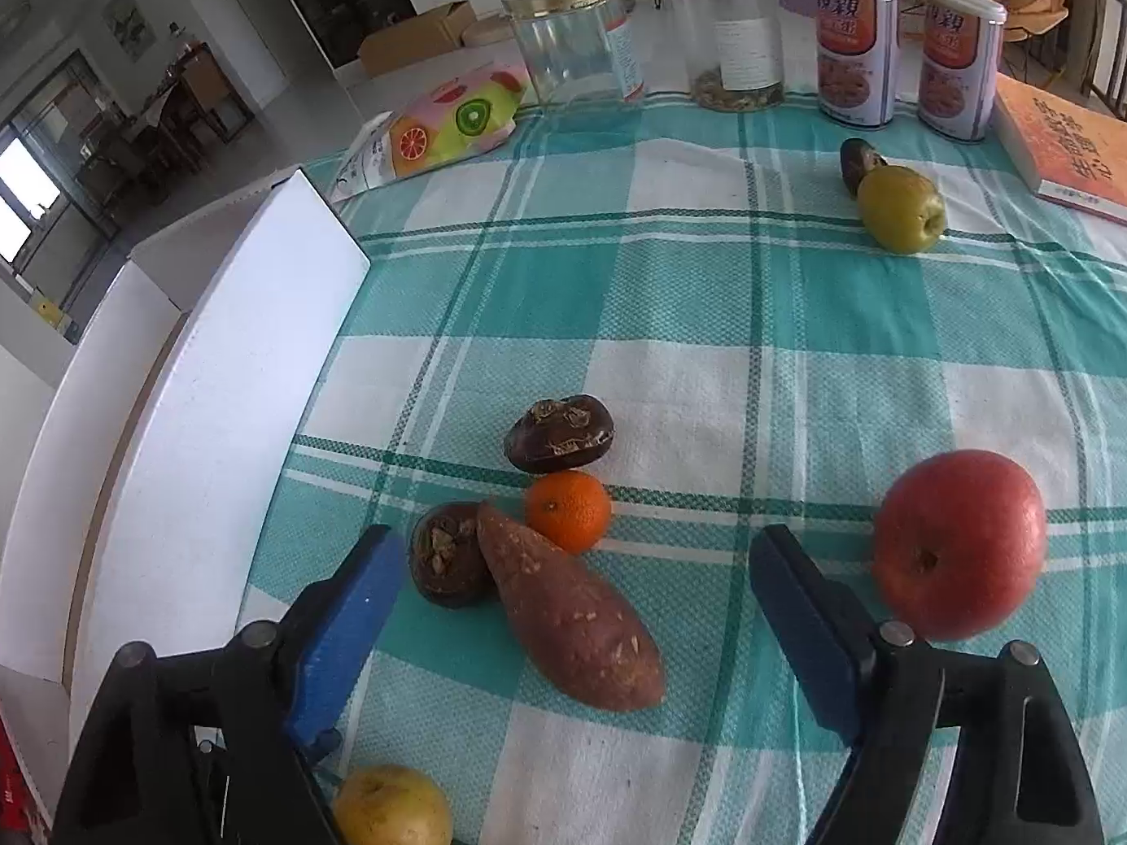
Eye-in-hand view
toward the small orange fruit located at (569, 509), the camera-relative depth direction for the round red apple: farther
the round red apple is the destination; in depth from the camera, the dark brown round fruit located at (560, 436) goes closer
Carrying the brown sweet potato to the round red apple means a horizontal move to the right in the frame.
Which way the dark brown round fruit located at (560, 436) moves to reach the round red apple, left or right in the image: right.
